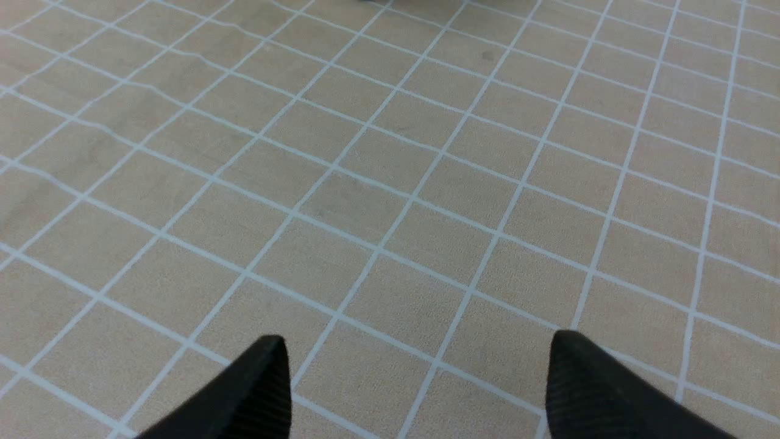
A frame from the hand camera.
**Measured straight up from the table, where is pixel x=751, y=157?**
Its height is 0mm.

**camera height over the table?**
It's 217mm up.

